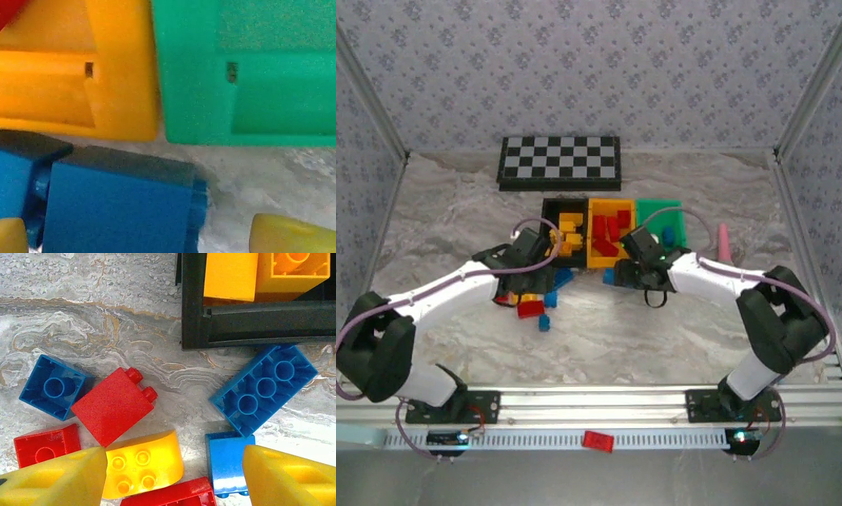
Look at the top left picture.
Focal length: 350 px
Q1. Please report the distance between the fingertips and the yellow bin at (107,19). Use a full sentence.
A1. Distance from the claw tips to the yellow bin at (107,19) is estimated at 0.059 meters.

